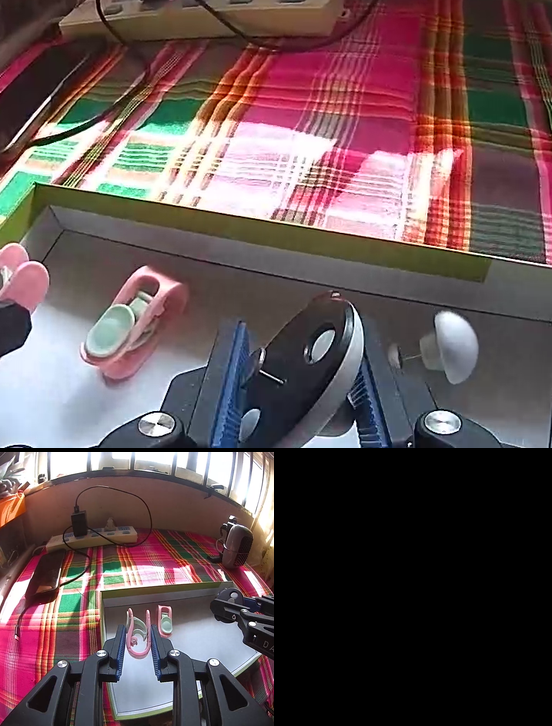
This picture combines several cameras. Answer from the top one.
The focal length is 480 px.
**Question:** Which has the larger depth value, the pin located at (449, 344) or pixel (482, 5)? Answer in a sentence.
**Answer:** When the pin located at (449, 344) and pixel (482, 5) are compared by camera distance, the farther is pixel (482, 5).

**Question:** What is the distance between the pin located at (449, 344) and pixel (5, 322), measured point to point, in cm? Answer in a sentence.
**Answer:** The distance from the pin located at (449, 344) to pixel (5, 322) is 14.6 cm.

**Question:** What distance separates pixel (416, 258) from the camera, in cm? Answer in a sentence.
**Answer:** From where the picture was taken, pixel (416, 258) is about 15.9 cm away.

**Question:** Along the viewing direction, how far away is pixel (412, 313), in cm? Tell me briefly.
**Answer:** Looking through the camera, pixel (412, 313) is about 17.4 cm away.

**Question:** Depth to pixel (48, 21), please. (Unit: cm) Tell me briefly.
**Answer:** The camera is separated from pixel (48, 21) by 43.5 cm.

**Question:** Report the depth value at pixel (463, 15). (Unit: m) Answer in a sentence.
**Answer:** From the viewpoint of this photo, pixel (463, 15) is 0.334 m away.

